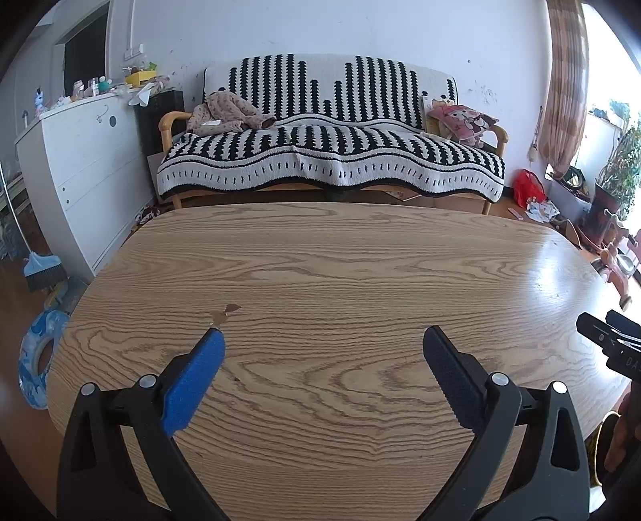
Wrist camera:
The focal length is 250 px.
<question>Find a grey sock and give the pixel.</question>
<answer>No grey sock in this image</answer>
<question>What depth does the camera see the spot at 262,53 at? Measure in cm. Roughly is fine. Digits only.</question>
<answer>110</answer>
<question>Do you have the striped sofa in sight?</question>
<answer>Yes</answer>
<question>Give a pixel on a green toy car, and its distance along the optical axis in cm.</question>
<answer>Green toy car not found</answer>
